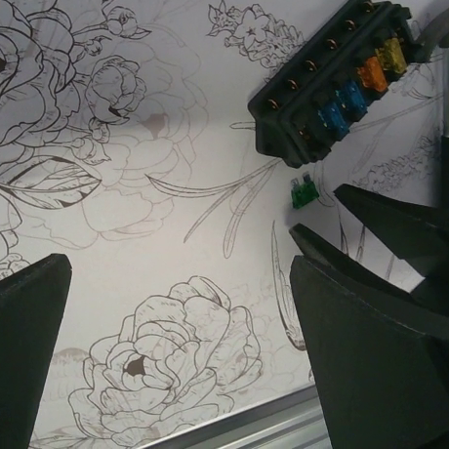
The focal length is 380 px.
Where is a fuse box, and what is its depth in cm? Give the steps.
Position in the image: (324, 90)
Endpoints: (301, 50), (366, 111)
Size in the image = √((366 − 301)² + (111 − 50)²) = 89 px
Actual size ≈ 5.0 cm
Depth = focal length × actual size ÷ size in the image = 380 × 5.0 ÷ 89 = 21.3 cm
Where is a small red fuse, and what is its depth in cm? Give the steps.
Position in the image: (372, 73)
Endpoints: (367, 60), (376, 90)
Size in the image = √((376 − 367)² + (90 − 60)²) = 31 px
Actual size ≈ 1.7 cm
Depth = focal length × actual size ÷ size in the image = 380 × 1.7 ÷ 31 = 20.8 cm
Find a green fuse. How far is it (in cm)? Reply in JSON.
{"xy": [303, 194], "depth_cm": 25.2}
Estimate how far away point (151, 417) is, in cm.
26.8
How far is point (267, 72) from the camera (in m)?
0.215
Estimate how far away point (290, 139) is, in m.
0.209
